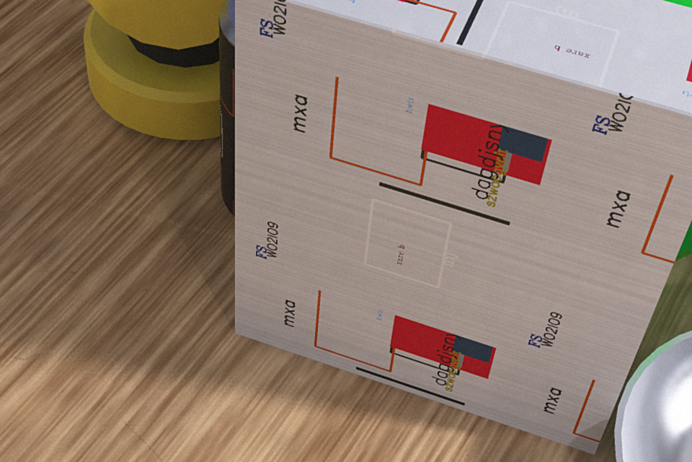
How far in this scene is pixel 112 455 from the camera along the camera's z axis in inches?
21.05

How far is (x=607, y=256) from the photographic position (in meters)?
0.460

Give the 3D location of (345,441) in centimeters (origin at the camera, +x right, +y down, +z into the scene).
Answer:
(0.0, 9.4, 54.7)

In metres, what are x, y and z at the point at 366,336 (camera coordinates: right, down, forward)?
(0.009, 0.047, 0.548)

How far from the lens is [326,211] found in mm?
498

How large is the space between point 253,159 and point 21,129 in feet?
0.734

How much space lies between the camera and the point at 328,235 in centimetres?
50.8

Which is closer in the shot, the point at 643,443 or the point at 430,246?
the point at 430,246

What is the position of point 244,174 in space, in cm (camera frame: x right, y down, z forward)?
(-4.1, -2.3, 49.9)

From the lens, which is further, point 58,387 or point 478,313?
point 58,387

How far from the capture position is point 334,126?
462 millimetres

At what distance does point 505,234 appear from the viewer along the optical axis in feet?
1.544

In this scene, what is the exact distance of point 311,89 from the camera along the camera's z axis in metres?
0.453

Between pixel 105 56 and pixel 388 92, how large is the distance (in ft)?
0.862

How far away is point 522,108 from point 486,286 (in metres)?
0.097

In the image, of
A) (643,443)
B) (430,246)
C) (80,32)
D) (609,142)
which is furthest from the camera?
(80,32)

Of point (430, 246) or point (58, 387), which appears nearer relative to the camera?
point (430, 246)

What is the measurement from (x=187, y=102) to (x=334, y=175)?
0.608ft

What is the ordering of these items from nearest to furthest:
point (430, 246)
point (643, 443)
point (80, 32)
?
point (430, 246) → point (643, 443) → point (80, 32)

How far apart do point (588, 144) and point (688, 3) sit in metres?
0.114

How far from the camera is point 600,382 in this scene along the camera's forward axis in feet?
1.685

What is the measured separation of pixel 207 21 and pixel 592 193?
0.814 ft

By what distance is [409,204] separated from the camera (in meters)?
0.478
